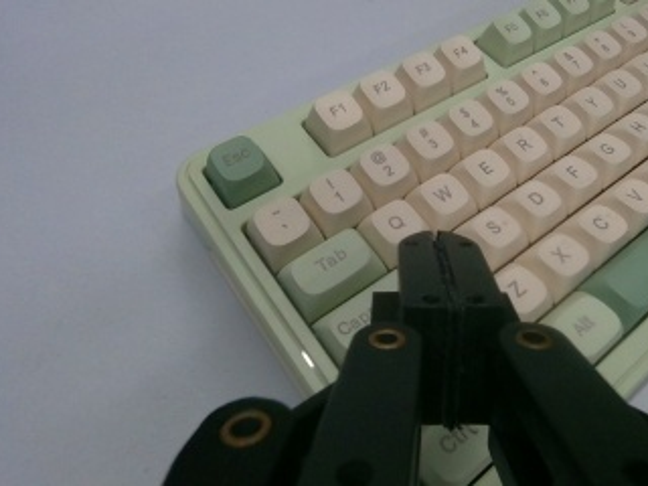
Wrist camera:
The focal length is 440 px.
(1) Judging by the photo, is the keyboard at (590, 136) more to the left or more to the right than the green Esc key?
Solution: Right
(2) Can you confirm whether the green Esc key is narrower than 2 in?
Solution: Yes
